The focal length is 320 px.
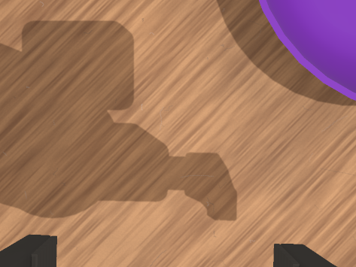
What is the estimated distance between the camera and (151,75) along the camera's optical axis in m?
0.175

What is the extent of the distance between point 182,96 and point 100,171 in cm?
6.1

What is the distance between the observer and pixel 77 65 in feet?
0.564

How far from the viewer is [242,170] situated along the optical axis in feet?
0.586

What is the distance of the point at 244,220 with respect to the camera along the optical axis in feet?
0.586

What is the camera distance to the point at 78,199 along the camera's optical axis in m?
0.172

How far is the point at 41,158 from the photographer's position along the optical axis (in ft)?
0.560

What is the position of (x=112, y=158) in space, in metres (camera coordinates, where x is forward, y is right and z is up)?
(0.173, -0.036, -0.014)

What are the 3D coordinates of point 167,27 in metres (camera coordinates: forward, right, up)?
(0.175, -0.006, 0.058)

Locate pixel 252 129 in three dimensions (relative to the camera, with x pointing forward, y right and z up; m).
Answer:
(0.179, 0.041, 0.002)

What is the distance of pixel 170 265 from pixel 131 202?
41 millimetres

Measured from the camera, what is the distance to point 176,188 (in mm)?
176

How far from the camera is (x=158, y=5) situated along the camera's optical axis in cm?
17.5

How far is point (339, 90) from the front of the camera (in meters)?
0.140
